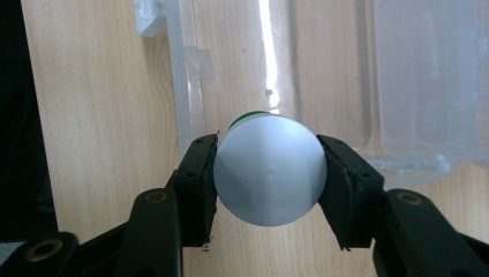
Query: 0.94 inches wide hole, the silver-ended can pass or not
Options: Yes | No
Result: No
